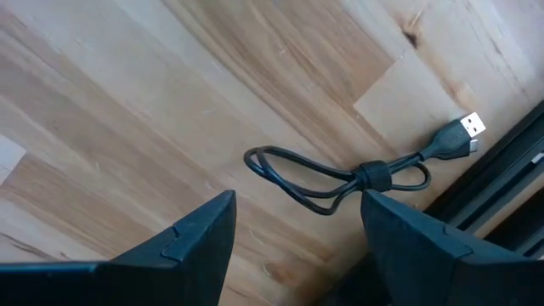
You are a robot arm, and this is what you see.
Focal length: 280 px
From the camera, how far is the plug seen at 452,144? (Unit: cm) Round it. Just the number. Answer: 16
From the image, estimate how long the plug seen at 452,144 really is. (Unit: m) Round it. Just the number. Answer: 0.04
